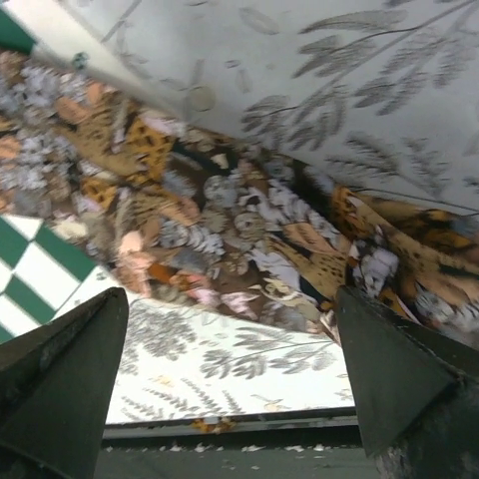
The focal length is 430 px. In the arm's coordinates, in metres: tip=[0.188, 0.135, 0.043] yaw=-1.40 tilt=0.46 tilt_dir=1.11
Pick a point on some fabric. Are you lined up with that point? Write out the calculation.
Fabric: pixel (222, 227)
Going straight down, the gripper lands at: (256, 255)
Offset right in the picture ~ -0.015 m
Offset up in the picture ~ 0.010 m
Picture right, in the arm's axes = (cos(yaw), sin(yaw)) = (cos(-1.40), sin(-1.40)) = (0.170, -0.985)
Picture up, in the arm's axes = (-sin(yaw), cos(yaw)) = (0.985, 0.170)
Move = offset right * picture right + offset up * picture up = -0.015 * (0.170, -0.985) + 0.010 * (0.985, 0.170) = (0.007, 0.016) m
New position = tip + move = (0.188, 0.135) + (0.007, 0.016) = (0.195, 0.151) m
Length of the move = sqrt(0.007**2 + 0.016**2) = 0.017 m
Lined up (within 0.02 m)? 0.017 < 0.02, so yes
